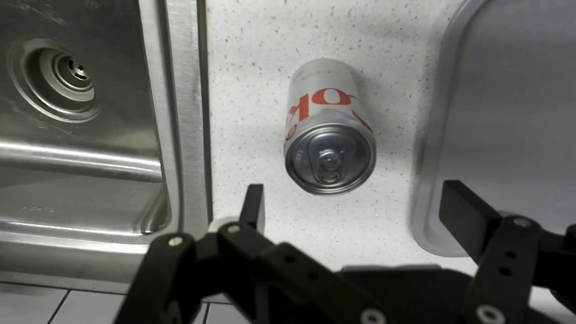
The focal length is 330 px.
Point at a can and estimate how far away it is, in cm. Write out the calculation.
Pixel: (329, 138)
Opposite edges: (285, 123), (371, 130)
Size in pixels = sqrt((371 - 285)**2 + (130 - 123)**2) = 86 px
Physical size ~ 5.3 cm
Depth = focal length * physical size / size in pixels = 330 * 5.3 / 86 = 20.3 cm
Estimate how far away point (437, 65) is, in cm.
25.1
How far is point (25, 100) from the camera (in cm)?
44.8
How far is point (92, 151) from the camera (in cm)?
47.2
